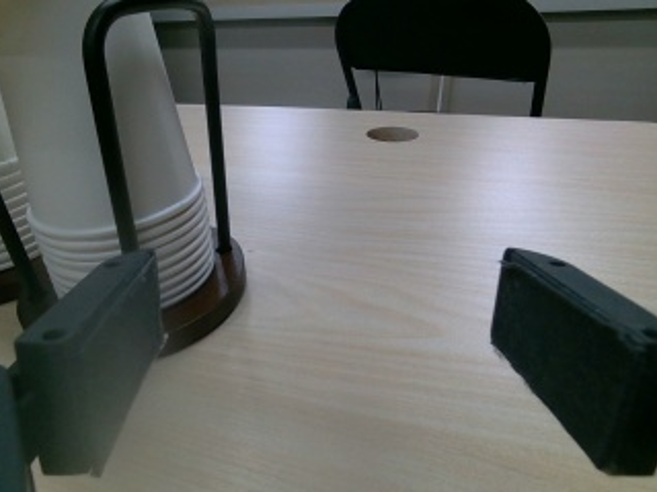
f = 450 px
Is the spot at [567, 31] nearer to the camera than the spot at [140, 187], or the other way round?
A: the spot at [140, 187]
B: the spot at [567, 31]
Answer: A
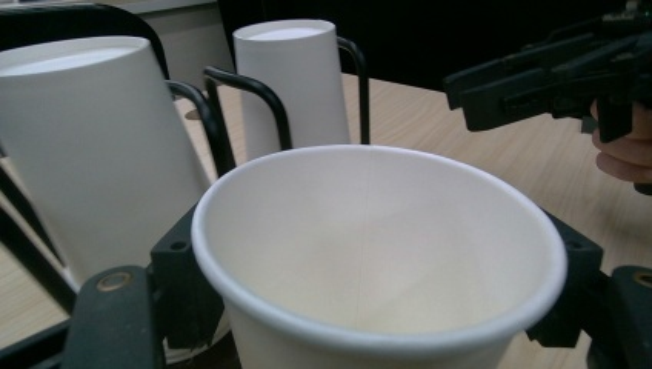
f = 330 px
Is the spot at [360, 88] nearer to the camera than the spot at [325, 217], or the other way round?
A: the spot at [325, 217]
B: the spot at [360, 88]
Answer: A
